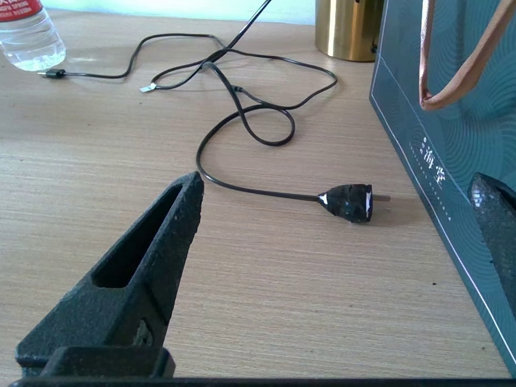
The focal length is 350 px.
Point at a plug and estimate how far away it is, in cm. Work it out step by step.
Pixel: (347, 199)
Edge pixels: (353, 184), (353, 222)
Apparent size = 222 - 184 = 38 px
Physical size ≈ 3.2 cm
Depth = focal length × physical size / apparent size = 350 × 3.2 / 38 = 29.5 cm
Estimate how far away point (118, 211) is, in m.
0.30
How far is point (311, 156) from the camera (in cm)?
34.2
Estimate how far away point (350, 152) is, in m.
0.35
